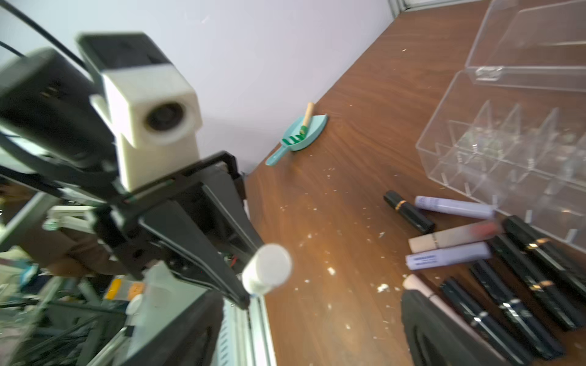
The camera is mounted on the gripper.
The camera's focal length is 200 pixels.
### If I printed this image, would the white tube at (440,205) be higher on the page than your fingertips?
Yes

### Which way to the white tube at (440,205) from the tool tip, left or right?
Right

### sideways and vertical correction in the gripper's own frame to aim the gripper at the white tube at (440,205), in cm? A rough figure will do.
18 cm right and 6 cm down

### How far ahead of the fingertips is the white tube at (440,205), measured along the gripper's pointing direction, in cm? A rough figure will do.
About 17 cm

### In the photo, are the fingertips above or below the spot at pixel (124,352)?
Above

